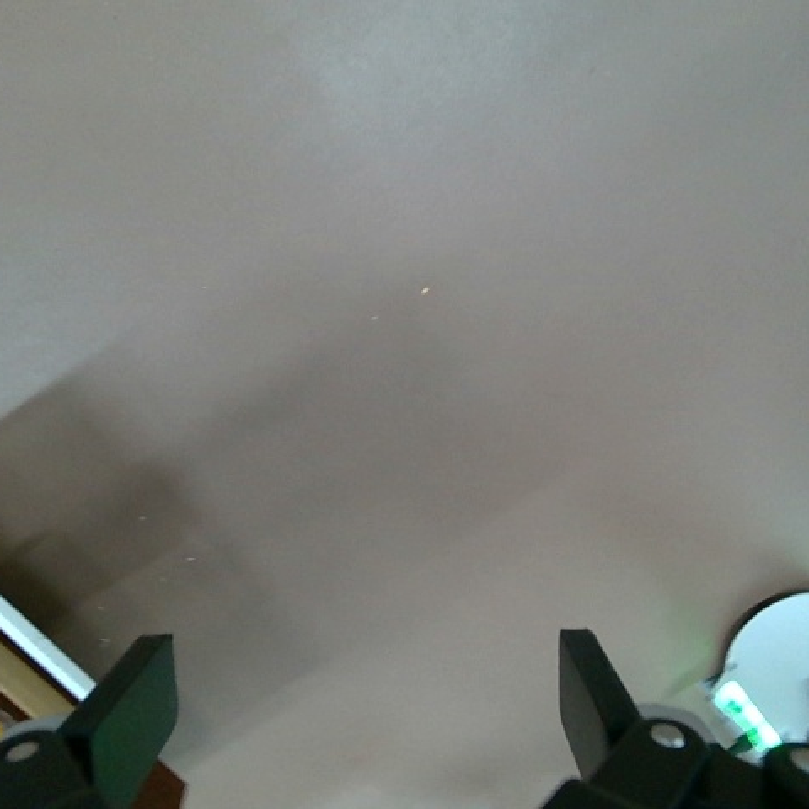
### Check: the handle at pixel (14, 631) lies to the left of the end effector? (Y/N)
Y

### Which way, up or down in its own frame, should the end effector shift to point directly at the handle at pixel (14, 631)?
You'd move down.

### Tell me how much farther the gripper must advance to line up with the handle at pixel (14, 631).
That'd be 245 mm.

